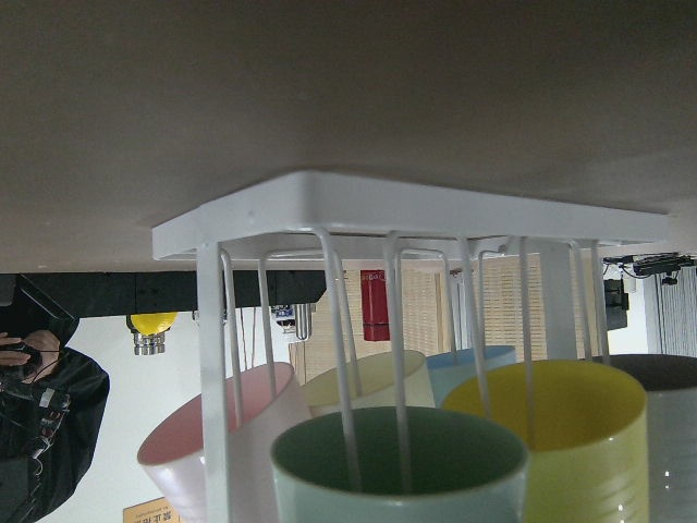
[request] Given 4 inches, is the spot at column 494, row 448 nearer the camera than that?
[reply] No.
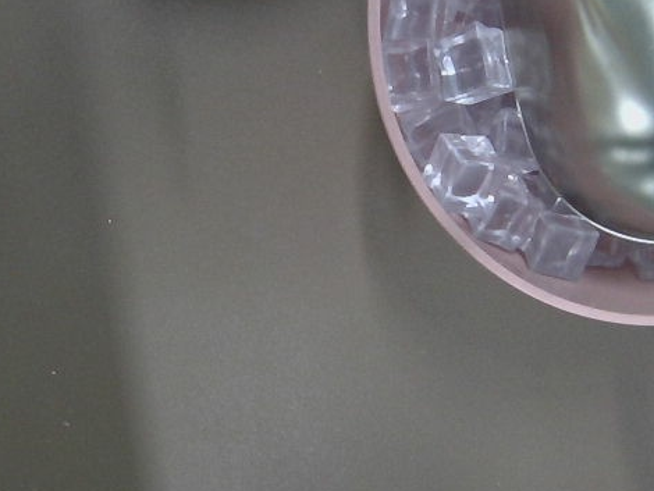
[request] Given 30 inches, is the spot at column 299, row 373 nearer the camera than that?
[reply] Yes.
